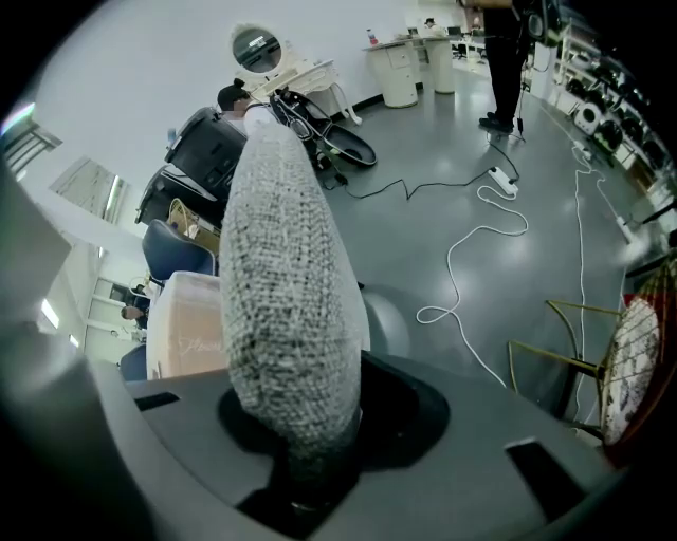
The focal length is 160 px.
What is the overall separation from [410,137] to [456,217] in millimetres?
882

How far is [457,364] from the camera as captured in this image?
1.770 ft

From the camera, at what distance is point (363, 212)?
97.6cm

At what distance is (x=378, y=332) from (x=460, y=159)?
127.3 centimetres

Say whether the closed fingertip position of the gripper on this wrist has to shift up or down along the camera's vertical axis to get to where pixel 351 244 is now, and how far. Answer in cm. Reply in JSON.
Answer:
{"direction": "up", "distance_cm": 23.2}

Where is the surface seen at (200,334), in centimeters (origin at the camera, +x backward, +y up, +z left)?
(-46.0, -21.8, 48.4)

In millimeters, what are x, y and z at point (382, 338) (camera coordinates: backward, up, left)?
(-714, -306, -231)

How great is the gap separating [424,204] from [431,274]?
1.410ft

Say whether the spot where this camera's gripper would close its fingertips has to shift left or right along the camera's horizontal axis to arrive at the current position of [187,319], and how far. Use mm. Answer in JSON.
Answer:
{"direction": "left", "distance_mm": 513}

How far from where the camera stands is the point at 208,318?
0.524 m

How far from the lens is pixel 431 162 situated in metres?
0.878

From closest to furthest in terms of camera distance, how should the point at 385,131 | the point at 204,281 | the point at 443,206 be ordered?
the point at 204,281 < the point at 443,206 < the point at 385,131

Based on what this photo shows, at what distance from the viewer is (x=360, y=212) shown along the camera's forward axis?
98.5 centimetres

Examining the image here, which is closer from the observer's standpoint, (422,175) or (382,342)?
(382,342)

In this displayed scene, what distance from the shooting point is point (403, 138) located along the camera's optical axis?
1.041 meters

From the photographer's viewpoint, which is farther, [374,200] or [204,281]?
[374,200]

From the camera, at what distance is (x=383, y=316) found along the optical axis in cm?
74.3

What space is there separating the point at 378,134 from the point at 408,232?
44.54 inches

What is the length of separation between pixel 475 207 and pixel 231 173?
187.1cm

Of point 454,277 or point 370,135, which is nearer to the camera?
point 454,277

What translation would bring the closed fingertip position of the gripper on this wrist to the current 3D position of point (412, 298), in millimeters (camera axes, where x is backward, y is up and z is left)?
(-607, -62, -379)

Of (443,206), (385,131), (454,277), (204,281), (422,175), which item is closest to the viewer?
(204,281)

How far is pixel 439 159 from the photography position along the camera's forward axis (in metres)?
0.858

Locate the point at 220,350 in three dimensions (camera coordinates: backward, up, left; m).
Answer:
(-0.500, -0.289, 0.431)

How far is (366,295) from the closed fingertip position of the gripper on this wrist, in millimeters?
726

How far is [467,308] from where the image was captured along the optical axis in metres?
0.592

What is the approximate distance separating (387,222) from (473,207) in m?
0.511
